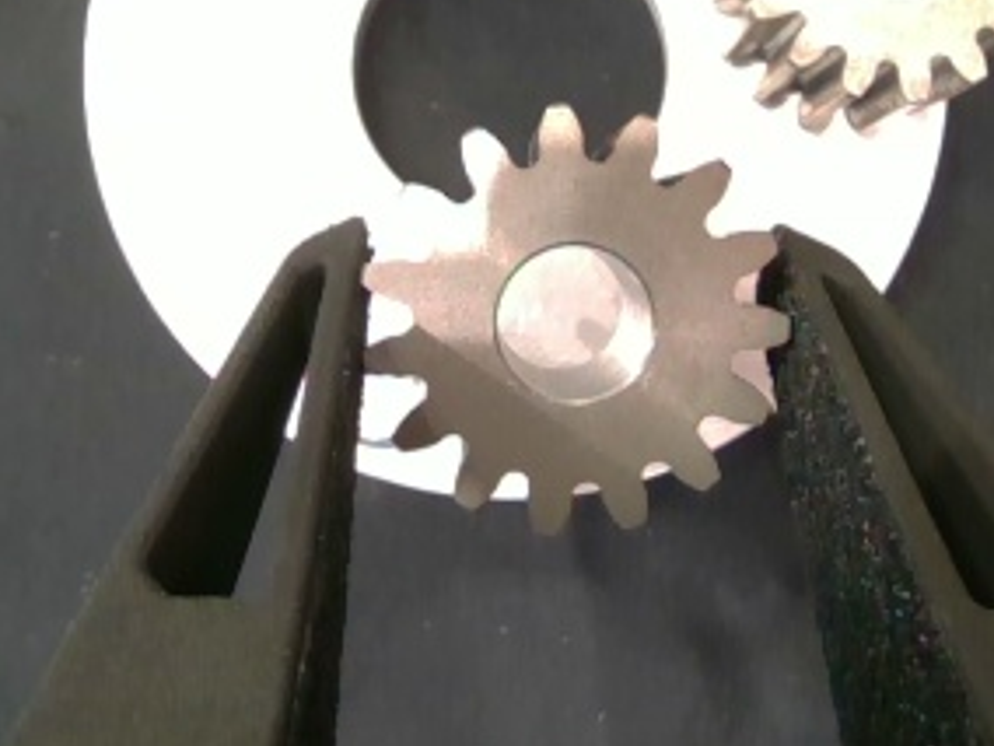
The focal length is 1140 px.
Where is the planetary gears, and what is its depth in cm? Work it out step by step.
Pixel: (568, 341)
Edges: (455, 491), (696, 168)
Size in pixels = √((696 - 455)² + (491 - 168)²) = 403 px
Real size ≈ 3.8 cm
Distance = focal length · real size / size in pixels = 1140 · 3.8 / 403 = 10.7 cm
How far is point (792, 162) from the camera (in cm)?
18.2
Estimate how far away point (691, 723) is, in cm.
19.0
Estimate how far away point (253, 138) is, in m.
0.184
